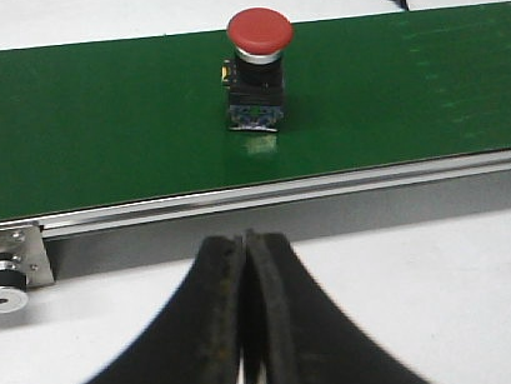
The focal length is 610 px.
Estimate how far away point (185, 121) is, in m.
0.403
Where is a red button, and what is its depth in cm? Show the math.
Pixel: (257, 31)
Edges: (228, 31), (292, 31)
Span in pixels = 292 - 228 = 64 px
True span ≈ 3.7 cm
Distance from the camera = focal length × true span / span in pixels = 610 × 3.7 / 64 = 35.3 cm
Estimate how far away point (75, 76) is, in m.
0.426
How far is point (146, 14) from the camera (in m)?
0.588
